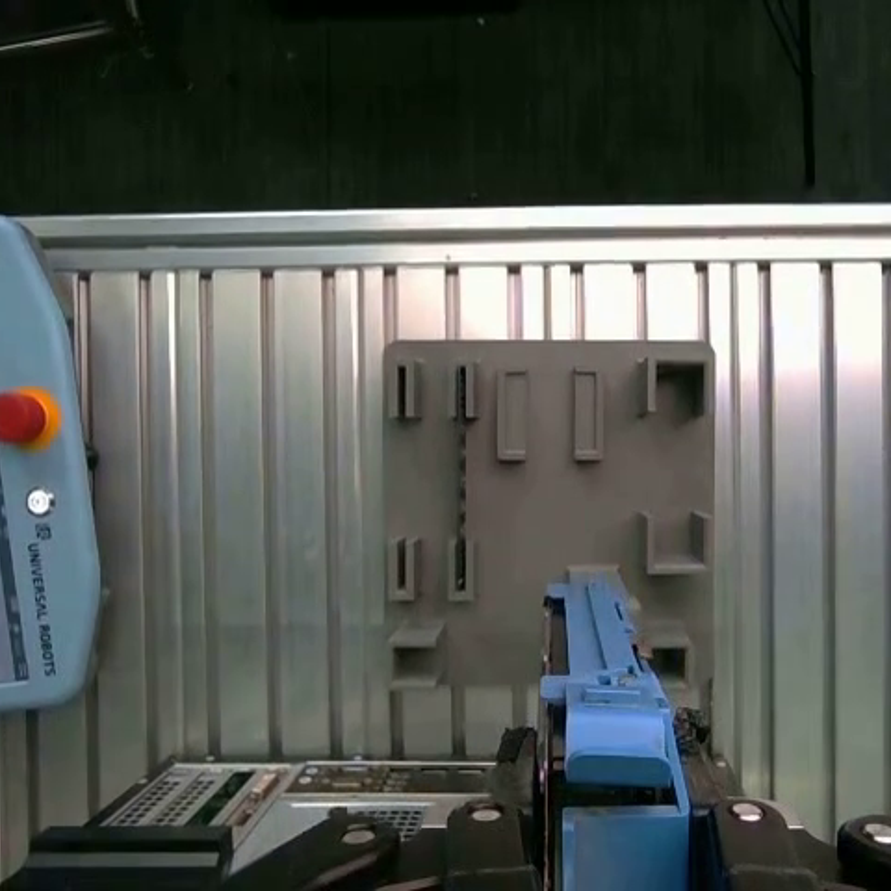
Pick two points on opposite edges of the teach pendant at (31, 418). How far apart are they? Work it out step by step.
Actual size ≈ 27.9 cm
Edges: (31, 238), (31, 708)
Size in pixels = 708 - 238 = 470 px
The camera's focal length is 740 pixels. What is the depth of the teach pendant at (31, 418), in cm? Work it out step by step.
Depth = focal length · actual size / size in pixels = 740 · 27.9 / 470 = 43.9 cm
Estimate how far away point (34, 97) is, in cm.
129.2
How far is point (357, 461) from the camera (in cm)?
46.7
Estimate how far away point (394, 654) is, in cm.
43.0
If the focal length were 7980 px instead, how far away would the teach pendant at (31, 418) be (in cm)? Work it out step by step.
Depth = focal length · actual size / size in pixels = 7980 · 27.9 / 470 = 473.7 cm
